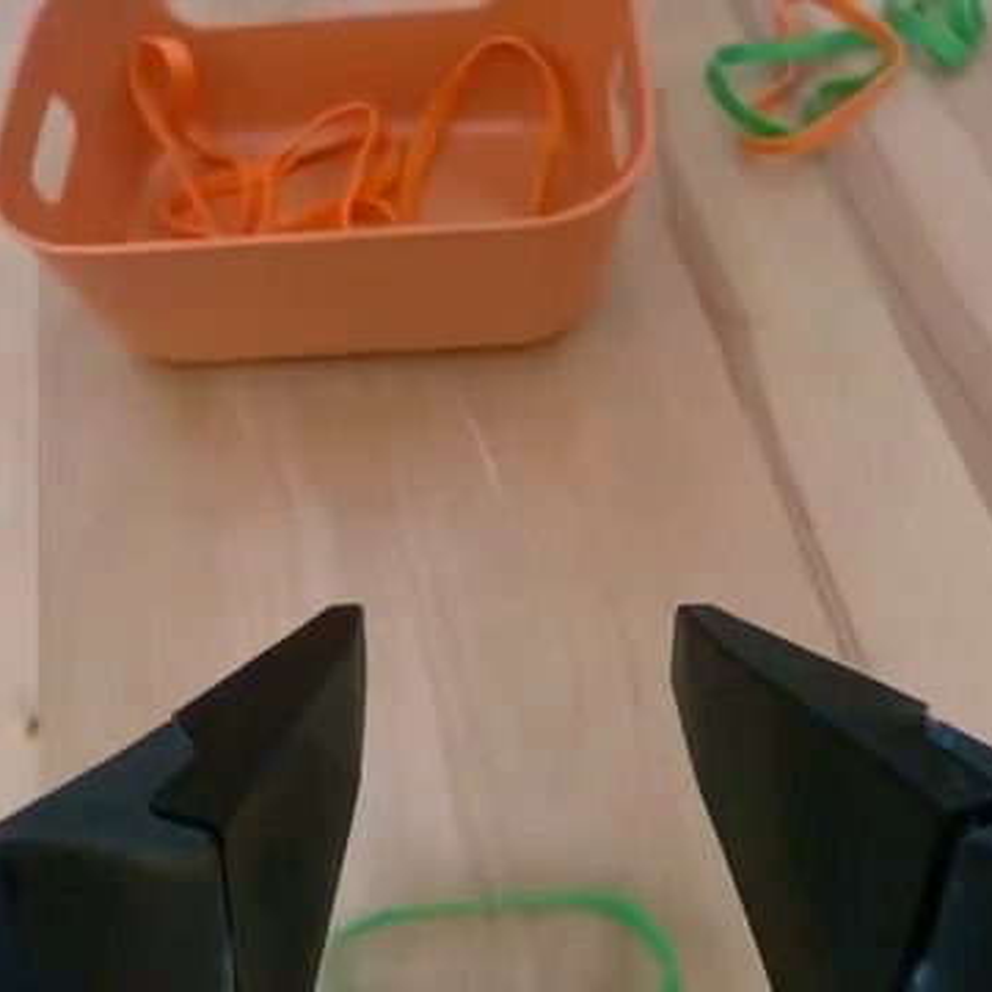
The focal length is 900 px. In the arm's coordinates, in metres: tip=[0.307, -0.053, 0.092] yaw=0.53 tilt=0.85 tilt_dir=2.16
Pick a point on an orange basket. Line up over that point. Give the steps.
Orange basket: at (480, 276)
Where the gripper would land: (520, 804)
Error right in the picture ≈ -0.004 m
Error up in the picture ≈ 0.109 m
Picture right, in the arm's axes = (cos(yaw), sin(yaw)) = (cos(0.53), sin(0.53)) = (0.863, 0.506)
Picture up, in the arm's axes = (-sin(yaw), cos(yaw)) = (-0.506, 0.863)
Move = error right · picture right + error up · picture up = -0.004 · (0.863, 0.506) + 0.109 · (-0.506, 0.863) = (-0.059, 0.092) m
Target = tip + move = (0.307, -0.053) + (-0.059, 0.092) = (0.248, 0.039) m
Length of the move = √((-0.059)² + 0.092²) = 0.109 m
Lined up to begin with (within 0.02 m)? 0.109 ≥ 0.02, so no
